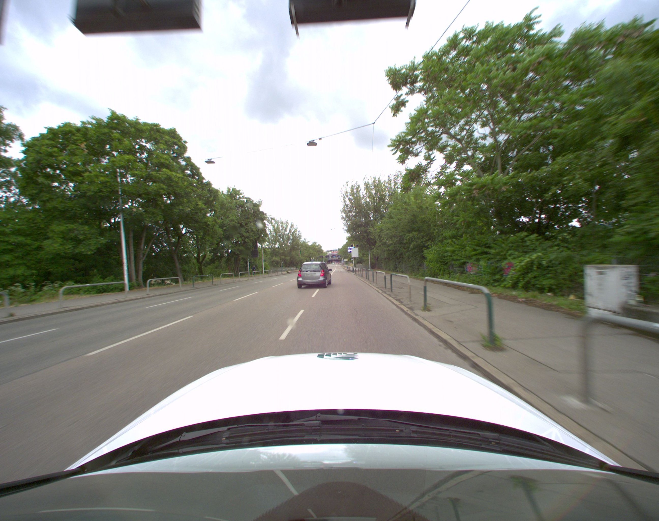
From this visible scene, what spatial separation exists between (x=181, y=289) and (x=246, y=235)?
1658 centimetres

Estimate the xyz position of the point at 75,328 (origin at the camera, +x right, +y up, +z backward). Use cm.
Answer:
(-674, -180, -644)

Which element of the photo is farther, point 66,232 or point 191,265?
point 191,265

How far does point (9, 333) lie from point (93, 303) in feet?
18.1

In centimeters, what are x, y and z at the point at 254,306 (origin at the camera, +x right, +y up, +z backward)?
(-276, -162, -860)

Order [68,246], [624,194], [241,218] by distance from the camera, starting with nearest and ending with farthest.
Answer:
[624,194], [68,246], [241,218]

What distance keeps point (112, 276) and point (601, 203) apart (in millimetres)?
25216

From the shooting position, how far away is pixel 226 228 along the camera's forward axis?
32.5m

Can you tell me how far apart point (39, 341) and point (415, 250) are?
23842mm

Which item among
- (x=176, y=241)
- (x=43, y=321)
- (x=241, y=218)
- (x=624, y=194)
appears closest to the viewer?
(x=624, y=194)

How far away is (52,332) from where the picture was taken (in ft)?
19.9

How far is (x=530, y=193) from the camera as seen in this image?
43.2 ft

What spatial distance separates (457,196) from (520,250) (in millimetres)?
3296

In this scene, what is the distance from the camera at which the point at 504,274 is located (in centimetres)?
1103

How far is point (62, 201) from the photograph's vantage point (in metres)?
15.6

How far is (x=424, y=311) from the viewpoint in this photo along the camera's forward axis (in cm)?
683

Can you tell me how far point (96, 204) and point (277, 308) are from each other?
1783 centimetres

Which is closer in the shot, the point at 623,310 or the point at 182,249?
the point at 623,310

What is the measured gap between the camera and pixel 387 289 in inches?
491

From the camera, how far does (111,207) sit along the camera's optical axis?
17.7 metres

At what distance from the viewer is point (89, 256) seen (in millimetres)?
18510

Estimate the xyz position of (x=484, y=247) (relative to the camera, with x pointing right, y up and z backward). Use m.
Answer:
(7.66, 0.57, -12.53)

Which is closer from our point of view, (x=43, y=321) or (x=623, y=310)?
(x=623, y=310)
